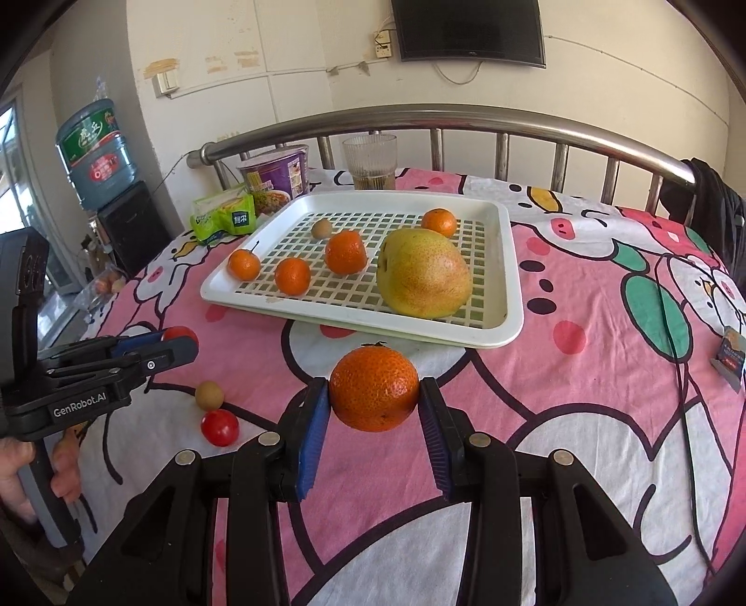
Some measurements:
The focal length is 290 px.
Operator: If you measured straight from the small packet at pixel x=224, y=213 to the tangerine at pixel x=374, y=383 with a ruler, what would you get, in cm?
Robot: 41.6 centimetres
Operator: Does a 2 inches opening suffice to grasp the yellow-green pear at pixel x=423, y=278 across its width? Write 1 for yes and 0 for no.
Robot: 0
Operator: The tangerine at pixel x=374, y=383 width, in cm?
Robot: 3.6 centimetres
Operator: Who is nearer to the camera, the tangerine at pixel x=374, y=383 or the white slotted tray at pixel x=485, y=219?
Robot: the tangerine
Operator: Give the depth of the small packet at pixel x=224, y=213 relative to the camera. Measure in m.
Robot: 0.397 metres
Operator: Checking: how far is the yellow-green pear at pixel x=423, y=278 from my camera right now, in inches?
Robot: 7.5 inches
